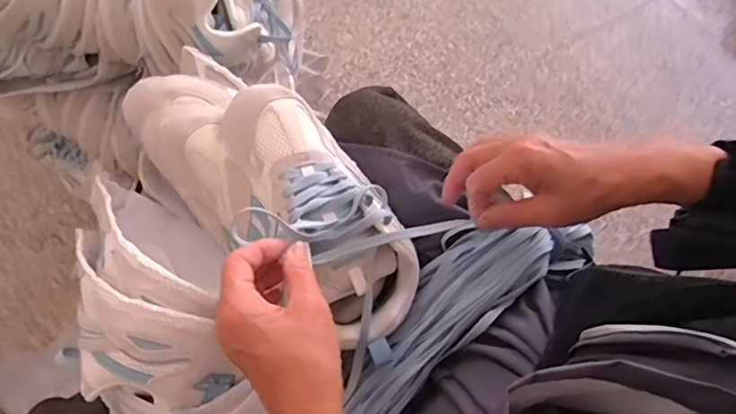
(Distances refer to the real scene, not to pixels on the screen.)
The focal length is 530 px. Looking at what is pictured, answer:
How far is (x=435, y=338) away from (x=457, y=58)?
2.814 ft

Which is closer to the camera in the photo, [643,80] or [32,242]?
[32,242]

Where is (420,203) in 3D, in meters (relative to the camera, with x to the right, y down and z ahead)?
(0.048, -0.003, 0.477)

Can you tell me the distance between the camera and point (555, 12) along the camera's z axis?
1.220 meters

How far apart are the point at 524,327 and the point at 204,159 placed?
0.290m

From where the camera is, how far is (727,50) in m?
1.145

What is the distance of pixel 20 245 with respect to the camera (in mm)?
973

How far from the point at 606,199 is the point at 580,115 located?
767mm

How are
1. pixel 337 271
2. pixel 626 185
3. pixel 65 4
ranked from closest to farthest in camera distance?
pixel 626 185 < pixel 337 271 < pixel 65 4

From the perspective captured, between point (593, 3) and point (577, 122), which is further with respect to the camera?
point (593, 3)

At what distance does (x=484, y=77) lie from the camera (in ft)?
3.706

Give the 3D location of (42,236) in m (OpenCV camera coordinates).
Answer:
(-0.605, 0.054, 0.979)

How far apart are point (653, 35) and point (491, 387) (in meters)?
1.089

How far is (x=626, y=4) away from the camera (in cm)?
121.1

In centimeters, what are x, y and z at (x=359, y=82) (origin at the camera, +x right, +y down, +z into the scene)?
(-1.8, -26.9, 113.8)

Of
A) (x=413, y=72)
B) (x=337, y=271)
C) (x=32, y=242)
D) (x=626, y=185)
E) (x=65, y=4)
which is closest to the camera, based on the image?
(x=626, y=185)

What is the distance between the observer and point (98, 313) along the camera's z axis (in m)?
0.371

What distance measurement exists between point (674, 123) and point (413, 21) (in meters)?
0.599

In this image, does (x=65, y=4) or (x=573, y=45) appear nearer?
(x=65, y=4)

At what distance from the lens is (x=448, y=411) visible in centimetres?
38.6

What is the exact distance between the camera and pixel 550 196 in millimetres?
374

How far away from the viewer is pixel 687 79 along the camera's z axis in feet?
3.689

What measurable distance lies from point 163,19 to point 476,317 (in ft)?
1.422
